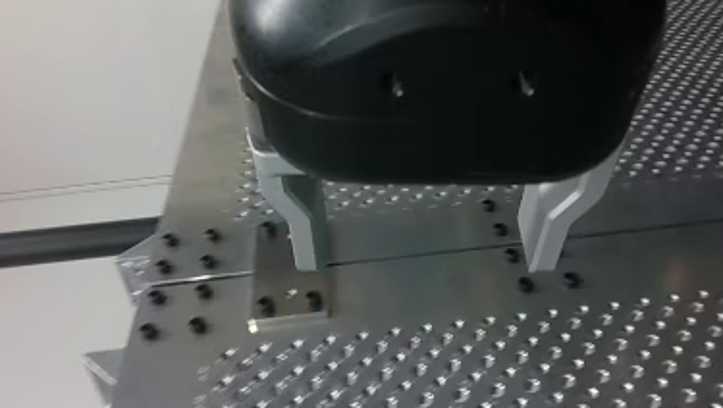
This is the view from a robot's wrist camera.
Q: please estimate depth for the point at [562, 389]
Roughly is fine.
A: Maybe 0.32 m.
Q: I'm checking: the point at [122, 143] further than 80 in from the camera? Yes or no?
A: no
